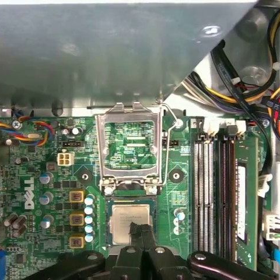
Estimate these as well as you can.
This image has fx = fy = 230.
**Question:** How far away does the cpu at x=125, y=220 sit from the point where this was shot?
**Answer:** roughly 18.4 cm

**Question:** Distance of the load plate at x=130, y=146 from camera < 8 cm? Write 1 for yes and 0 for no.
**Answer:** 0

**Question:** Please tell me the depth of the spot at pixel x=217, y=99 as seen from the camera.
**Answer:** roughly 18.5 cm

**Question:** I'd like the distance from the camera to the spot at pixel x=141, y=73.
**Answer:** roughly 10.3 cm

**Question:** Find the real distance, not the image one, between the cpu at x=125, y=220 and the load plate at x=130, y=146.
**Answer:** roughly 6.0 cm

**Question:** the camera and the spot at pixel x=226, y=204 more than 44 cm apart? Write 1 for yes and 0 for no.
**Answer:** 0

